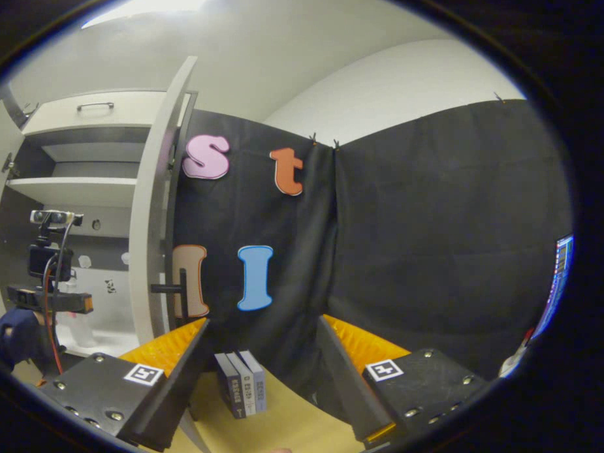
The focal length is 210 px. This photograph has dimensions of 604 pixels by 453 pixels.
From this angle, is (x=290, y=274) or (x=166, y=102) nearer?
(x=166, y=102)

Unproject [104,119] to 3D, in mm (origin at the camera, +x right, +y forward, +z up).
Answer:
(-469, 268, 325)

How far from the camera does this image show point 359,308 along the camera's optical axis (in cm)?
81.8

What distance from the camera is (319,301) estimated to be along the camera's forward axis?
2.969 ft

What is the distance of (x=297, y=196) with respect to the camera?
96.1 cm

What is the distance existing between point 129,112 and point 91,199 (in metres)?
0.311

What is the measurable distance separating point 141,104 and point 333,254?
1.000m

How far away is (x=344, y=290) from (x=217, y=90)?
208.9cm

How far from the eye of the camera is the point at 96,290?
40.4cm

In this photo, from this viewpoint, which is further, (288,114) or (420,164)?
(288,114)

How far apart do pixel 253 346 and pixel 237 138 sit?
1087 mm

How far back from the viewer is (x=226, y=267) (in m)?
0.742

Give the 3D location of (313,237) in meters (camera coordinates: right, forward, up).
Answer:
(0.054, 0.922, -0.057)

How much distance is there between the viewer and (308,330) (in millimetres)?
867

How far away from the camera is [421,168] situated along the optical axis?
2.394ft

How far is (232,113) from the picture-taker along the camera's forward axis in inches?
72.52

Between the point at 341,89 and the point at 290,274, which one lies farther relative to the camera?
the point at 341,89

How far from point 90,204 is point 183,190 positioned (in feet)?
1.228

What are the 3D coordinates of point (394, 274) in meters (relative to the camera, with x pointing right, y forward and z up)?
(0.376, 0.748, -0.207)

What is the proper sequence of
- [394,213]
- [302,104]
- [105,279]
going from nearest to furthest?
[105,279] → [394,213] → [302,104]

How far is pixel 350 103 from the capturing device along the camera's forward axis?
1.188 m

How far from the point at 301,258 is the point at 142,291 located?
780 millimetres

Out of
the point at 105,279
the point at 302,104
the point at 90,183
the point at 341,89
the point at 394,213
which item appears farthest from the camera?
the point at 302,104
